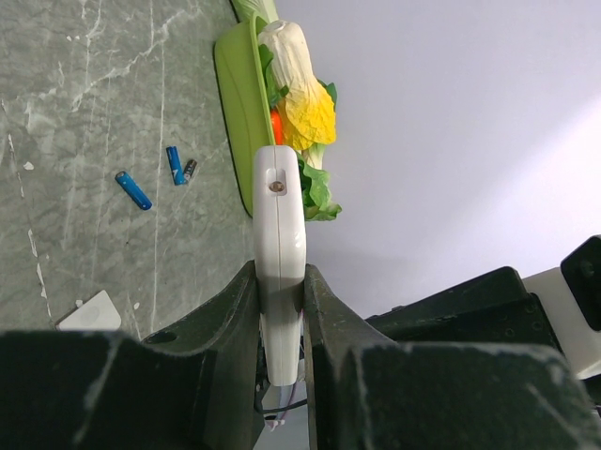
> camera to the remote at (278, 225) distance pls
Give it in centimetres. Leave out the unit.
11.5
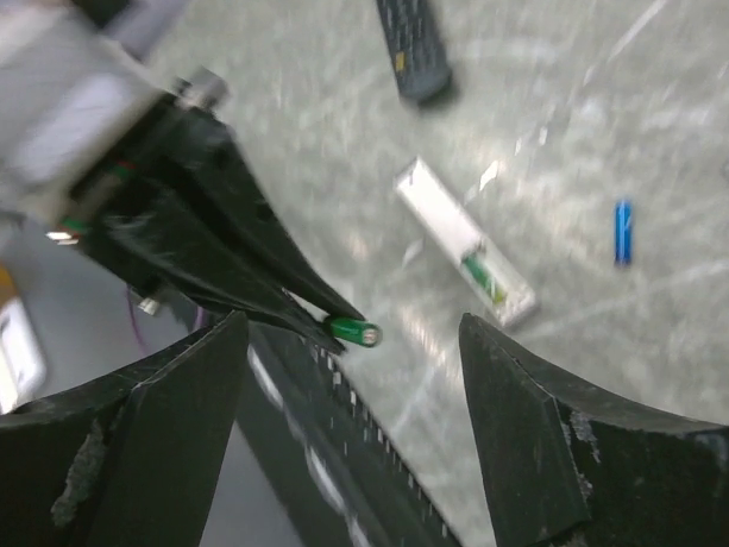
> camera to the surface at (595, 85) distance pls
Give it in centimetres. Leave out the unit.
35.4
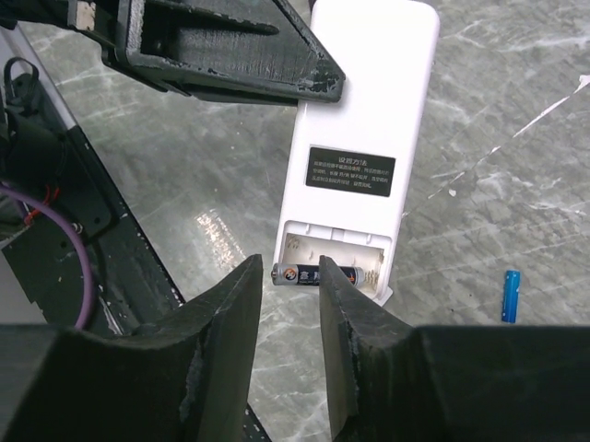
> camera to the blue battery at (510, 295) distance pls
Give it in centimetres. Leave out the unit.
29.7
